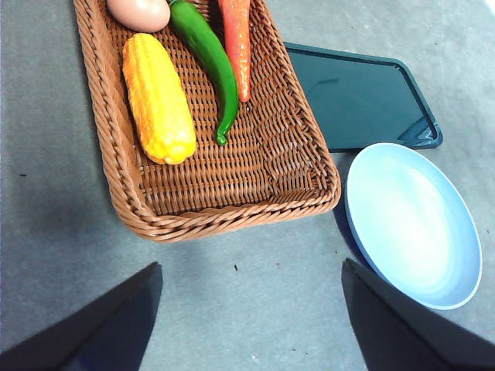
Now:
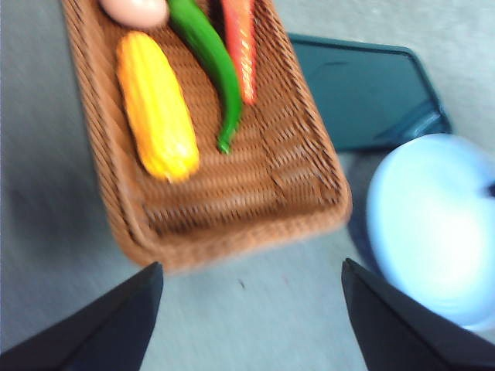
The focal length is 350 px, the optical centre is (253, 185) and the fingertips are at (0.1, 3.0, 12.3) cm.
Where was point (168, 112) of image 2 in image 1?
[170, 101]
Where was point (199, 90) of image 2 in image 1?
[199, 89]
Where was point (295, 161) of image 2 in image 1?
[288, 153]
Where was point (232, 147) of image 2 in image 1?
[229, 140]
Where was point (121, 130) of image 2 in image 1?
[125, 120]
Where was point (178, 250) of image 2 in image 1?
[177, 226]
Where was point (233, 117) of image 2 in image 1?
[230, 114]
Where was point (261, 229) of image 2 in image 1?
[257, 212]
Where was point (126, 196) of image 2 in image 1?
[128, 174]
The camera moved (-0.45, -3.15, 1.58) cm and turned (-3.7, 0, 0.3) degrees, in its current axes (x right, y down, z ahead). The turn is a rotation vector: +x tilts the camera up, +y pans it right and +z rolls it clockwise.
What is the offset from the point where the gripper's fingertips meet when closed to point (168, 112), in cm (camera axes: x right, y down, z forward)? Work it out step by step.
In image 1: (170, 101)
Lens distortion: small
Corrected for the turn = (170, 101) rotated by (3.7, 0, -0.3) degrees = (168, 77)
Parallax in y = 77 - 112 = -35 px
Pixels from centre = 77 - 185 = -108 px
Depth = (focal length × move down - pixels from centre × move ahead) / parallax = (350 × (-3.15) - (-108) × 1.58) / (-35) = (-1102.5 - (-170.64)) / (-35) = -931.86 / (-35) = 26.6 cm
Right of the camera = (x - centre x) × depth / focal length = (168 - 253) × 26.6 / 350 = -6.5 cm
Down from the camera = (y - centre y) × depth / focal length = (112 - 185) × 26.6 / 350 = -5.5 cm
From the fingertips = (right, down, depth) - fingertips = (-6.5, -5.5, 26.6) - (0.1, 3.0, 12.3) = (-6.6, -8.5, 14.3) cm
Between the fingers? no
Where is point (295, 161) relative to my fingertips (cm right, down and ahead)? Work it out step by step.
In image 1: (288, 153)
Lens distortion: small
Corrected for the turn = (288, 153) rotated by (3.7, 0, -0.3) degrees = (288, 130)
Parallax in y = 130 - 161 = -31 px
Pixels from centre = 130 - 185 = -55 px
Depth = (focal length × move down - pixels from centre × move ahead) / parallax = (350 × (-3.15) - (-55) × 1.58) / (-31) = (-1102.5 - (-86.9)) / (-31) = -1015.6 / (-31) = 32.8 cm
Right of the camera = (x - centre x) × depth / focal length = (295 - 253) × 32.8 / 350 = 3.9 cm
Down from the camera = (y - centre y) × depth / focal length = (161 - 185) × 32.8 / 350 = -2.2 cm
From the fingertips = (right, down, depth) - fingertips = (3.9, -2.2, 32.8) - (0.1, 3.0, 12.3) = (3.8, -5.2, 20.5) cm
Between the fingers? no
